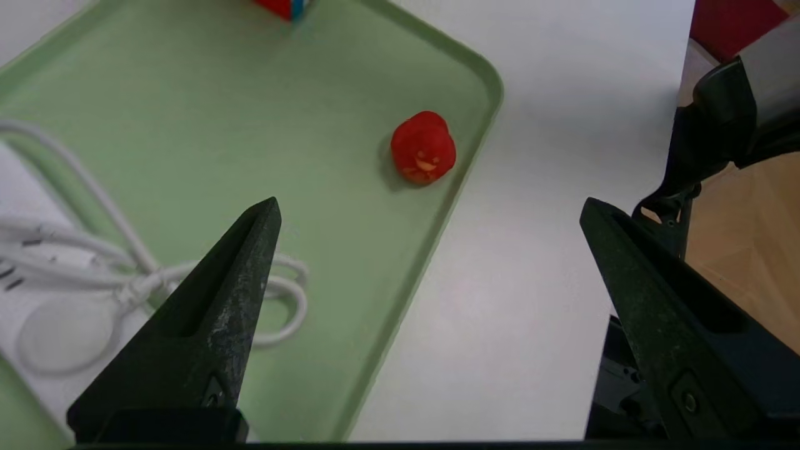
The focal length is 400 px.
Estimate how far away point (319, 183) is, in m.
0.27
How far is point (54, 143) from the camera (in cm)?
23.2
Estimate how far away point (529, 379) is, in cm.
25.9
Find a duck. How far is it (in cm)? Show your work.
Location: (423, 148)
Edges: (409, 118), (435, 180)
Size in pixels = √((435 - 409)² + (180 - 118)²) = 67 px
Physical size ≈ 4.6 cm
Distance from the camera = focal length · physical size / size in pixels = 400 · 4.6 / 67 = 27.5 cm
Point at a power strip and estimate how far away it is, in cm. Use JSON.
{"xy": [35, 277], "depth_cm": 18.0}
